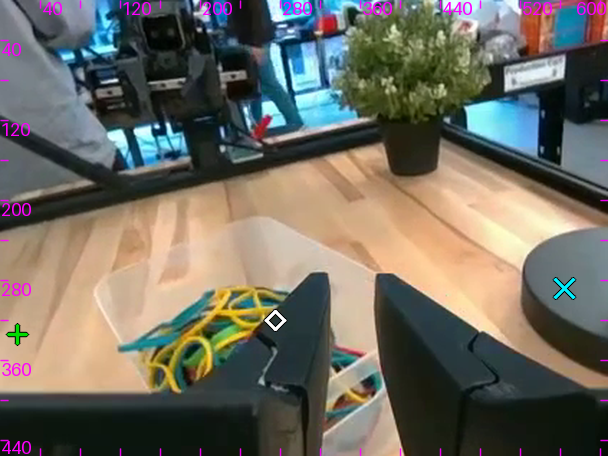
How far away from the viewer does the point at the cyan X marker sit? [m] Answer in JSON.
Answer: {"value_m": 0.316}
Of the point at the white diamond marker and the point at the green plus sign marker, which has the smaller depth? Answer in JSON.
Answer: {"value": "point at the white diamond marker"}
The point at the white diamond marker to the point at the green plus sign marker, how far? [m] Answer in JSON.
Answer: {"value_m": 0.445}
